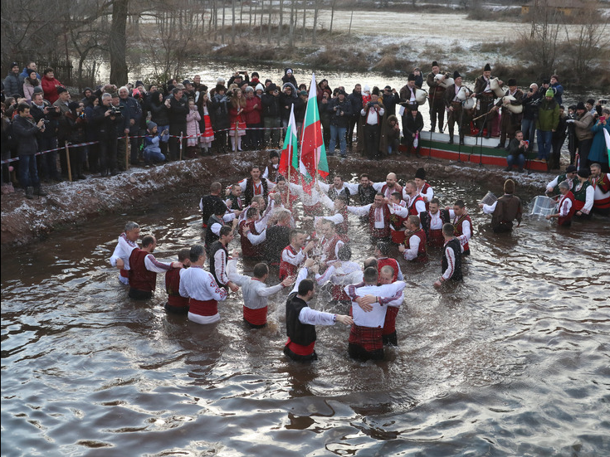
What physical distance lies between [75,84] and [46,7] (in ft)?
11.8

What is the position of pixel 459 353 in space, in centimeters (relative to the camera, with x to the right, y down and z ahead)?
(216, 176, 895)

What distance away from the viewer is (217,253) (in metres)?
10.3

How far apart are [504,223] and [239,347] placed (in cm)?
720

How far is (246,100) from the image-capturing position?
1897 cm

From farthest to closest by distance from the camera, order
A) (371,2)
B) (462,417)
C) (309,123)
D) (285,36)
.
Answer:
1. (371,2)
2. (285,36)
3. (309,123)
4. (462,417)

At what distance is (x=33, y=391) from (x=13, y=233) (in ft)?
19.3

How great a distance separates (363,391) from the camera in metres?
8.12

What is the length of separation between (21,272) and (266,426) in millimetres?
6493

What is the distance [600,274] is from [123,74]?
64.4 ft

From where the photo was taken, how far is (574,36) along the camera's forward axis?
4577 centimetres

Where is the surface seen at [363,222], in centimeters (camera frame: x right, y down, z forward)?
(134, -13, 1461)

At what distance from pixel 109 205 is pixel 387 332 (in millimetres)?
8923

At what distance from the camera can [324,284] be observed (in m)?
10.0

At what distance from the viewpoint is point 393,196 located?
12.7m

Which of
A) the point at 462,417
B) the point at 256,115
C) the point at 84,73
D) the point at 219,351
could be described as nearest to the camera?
the point at 462,417

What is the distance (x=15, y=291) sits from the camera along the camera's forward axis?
1104 cm

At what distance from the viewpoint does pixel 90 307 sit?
34.2ft

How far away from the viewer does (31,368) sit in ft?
28.3

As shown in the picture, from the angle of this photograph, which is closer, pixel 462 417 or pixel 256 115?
pixel 462 417

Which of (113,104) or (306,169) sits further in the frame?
(113,104)

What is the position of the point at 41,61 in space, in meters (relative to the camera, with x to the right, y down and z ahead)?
(-9.95, -6.32, 25.14)

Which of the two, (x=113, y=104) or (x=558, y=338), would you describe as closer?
(x=558, y=338)
